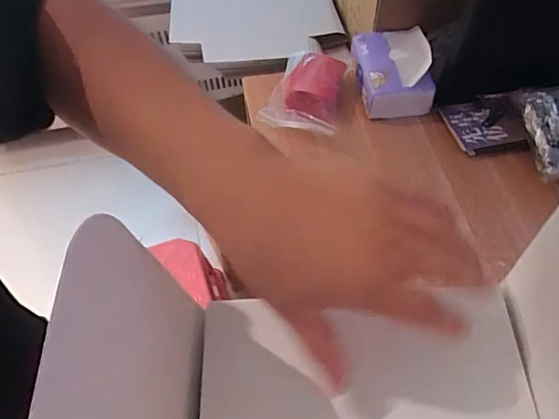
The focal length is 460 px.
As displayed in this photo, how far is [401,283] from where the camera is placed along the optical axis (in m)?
0.219

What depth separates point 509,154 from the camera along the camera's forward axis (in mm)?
637

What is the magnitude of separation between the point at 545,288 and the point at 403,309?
86 mm

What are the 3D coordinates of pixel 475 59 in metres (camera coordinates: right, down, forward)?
(0.348, -0.268, 0.779)

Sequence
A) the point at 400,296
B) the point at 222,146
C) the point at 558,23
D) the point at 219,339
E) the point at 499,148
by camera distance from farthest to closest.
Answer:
the point at 558,23 > the point at 499,148 > the point at 219,339 > the point at 222,146 > the point at 400,296

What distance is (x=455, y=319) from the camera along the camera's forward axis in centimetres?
23.3

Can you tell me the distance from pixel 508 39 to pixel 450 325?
68.0 centimetres

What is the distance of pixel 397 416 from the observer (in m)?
0.259

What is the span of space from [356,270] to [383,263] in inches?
0.53

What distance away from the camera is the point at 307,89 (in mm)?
643

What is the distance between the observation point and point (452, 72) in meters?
0.819

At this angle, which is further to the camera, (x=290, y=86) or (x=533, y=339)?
(x=290, y=86)

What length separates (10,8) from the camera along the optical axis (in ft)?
0.826

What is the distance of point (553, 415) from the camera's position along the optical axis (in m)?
0.246

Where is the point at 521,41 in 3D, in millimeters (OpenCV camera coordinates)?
(413, -288, 738)

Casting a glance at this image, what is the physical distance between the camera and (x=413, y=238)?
22.8 cm

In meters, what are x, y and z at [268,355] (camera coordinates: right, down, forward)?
(-0.006, 0.086, 0.278)

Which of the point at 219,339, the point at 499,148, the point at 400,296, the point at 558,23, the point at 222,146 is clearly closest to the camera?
the point at 400,296

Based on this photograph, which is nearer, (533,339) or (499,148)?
(533,339)

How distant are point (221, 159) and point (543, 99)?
0.549m

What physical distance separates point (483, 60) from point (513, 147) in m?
0.232

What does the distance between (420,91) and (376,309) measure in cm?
50.1
